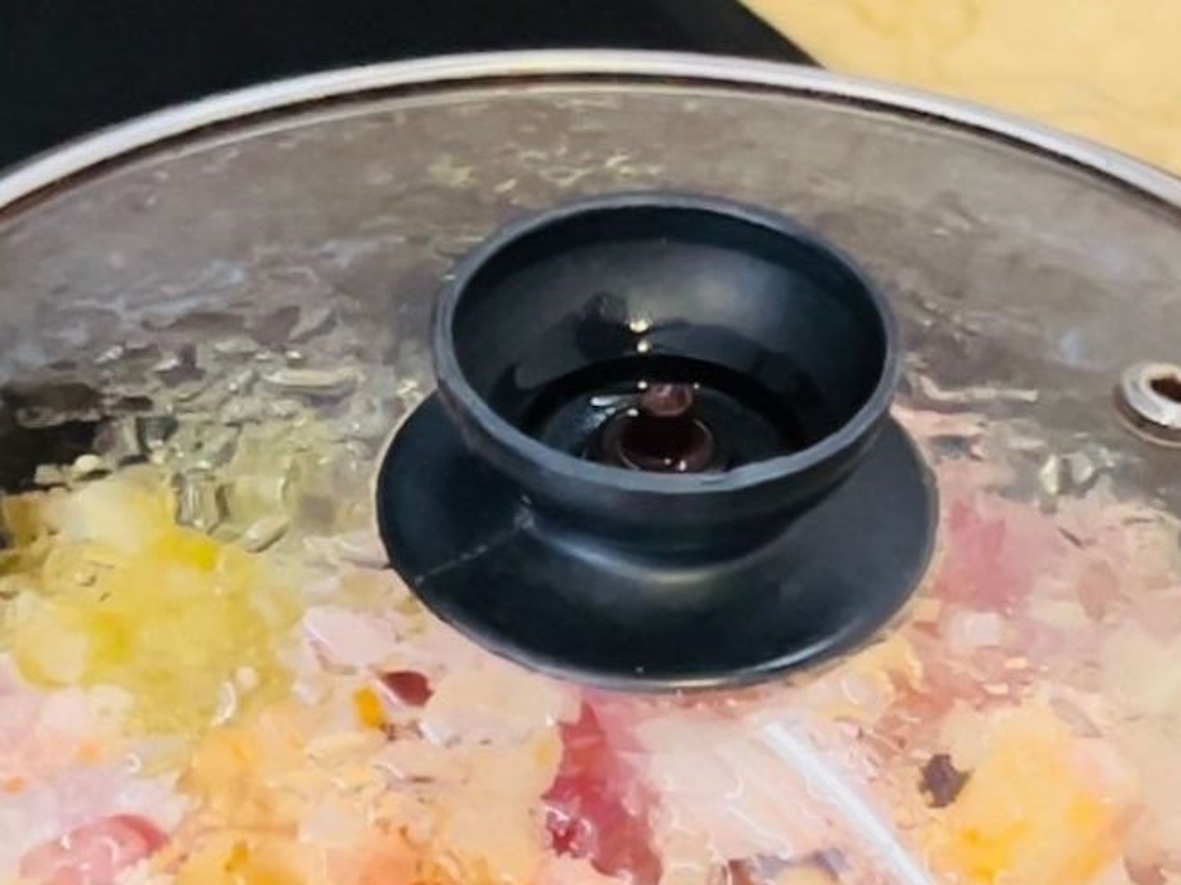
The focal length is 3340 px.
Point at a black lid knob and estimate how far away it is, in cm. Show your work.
Location: (659, 447)
Opposite edges: (401, 431), (918, 464)
Span in pixels = √((918 - 401)² + (464 - 431)²) = 518 px
Physical span ≈ 6.4 cm
Depth = focal length · physical span / span in pixels = 3340 · 6.4 / 518 = 41.3 cm
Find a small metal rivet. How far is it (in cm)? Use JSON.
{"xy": [1169, 403], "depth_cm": 44.9}
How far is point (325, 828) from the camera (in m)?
0.387
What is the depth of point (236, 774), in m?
0.392
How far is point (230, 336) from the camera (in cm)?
44.5
